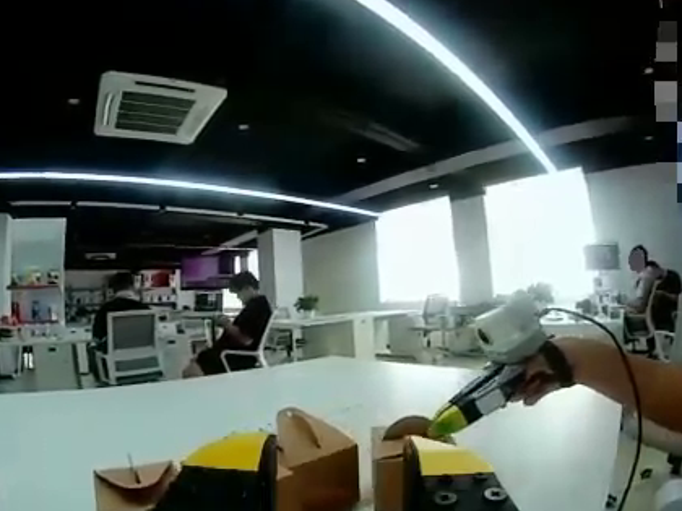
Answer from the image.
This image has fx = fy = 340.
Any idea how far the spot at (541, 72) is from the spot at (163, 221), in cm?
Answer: Roughly 565.9 cm in a straight line.
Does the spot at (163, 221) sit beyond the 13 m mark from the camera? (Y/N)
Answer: N.
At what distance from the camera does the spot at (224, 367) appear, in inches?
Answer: The depth is 91.4 in.
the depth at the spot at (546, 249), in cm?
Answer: About 389.5 cm.
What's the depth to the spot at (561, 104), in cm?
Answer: About 266.3 cm.
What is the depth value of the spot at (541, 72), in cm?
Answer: The camera is 224.5 cm from the spot at (541, 72).
